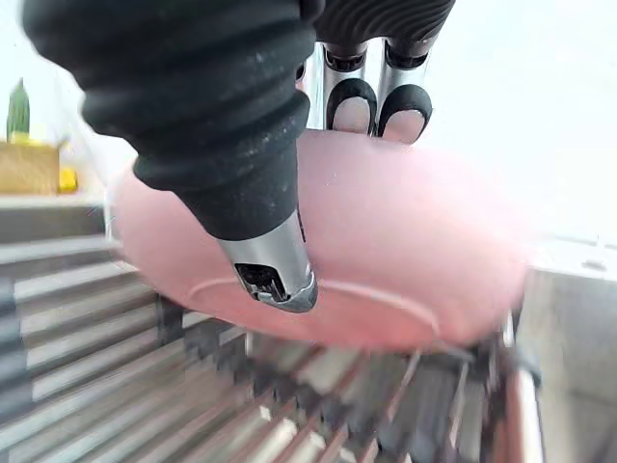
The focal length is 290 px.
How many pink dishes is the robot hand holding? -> One
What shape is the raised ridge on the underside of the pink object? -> Curved, like part of a ring
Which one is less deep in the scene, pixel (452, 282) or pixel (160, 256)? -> pixel (452, 282)
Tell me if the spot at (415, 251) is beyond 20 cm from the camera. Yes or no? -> No
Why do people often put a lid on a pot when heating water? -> The lid traps heat, so the water boils faster.
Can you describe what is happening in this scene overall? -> A robotic hand with black ribbed sleeves and silver fingertips is gripping a pink dish above a rack with parallel bars. The background is bright and washed out, with a light brown box and something green and yellow at the left. Parts of the picture are blurred.
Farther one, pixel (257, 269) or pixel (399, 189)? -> pixel (399, 189)
